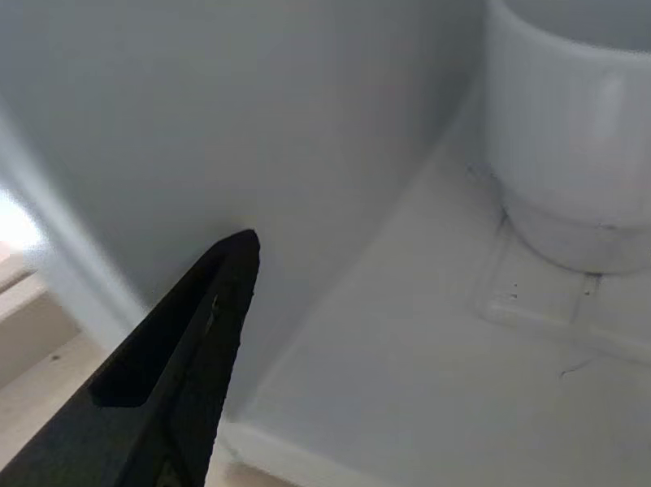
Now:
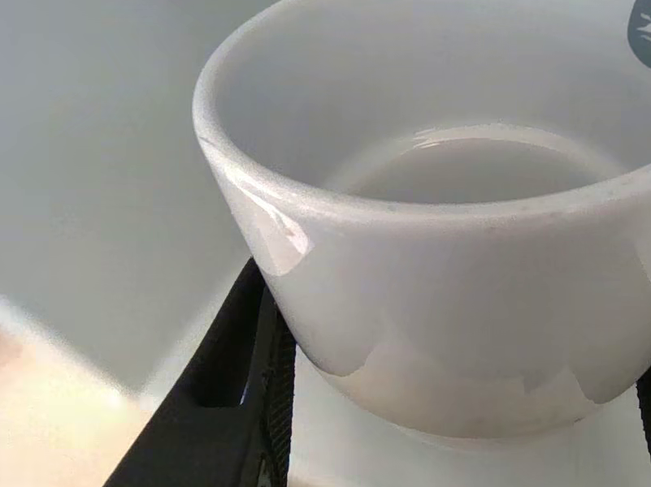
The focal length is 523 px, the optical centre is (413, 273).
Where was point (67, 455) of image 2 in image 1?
out of view
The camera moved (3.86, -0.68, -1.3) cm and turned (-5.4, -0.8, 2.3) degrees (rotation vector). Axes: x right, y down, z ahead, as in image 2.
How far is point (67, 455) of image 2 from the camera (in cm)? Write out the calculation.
Same point in image 1: out of view, so can't triangulate
Depth ≈ 22.2 cm
